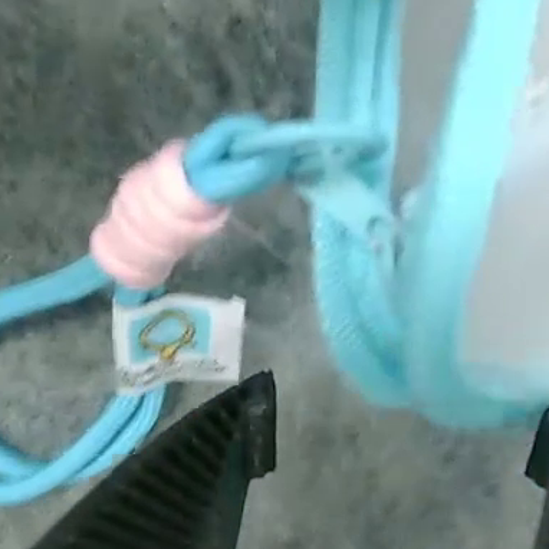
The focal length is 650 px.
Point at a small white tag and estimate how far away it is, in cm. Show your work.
Pixel: (180, 337)
Edges: (113, 347), (241, 338)
Size in the image = sqrt((241 - 113)**2 + (347 - 338)**2) = 128 px
Real size ~ 3.3 cm
Depth = focal length * real size / size in the image = 650 * 3.3 / 128 = 16.8 cm
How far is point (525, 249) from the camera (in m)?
0.21
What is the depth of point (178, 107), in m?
0.17
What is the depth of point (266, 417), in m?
0.12
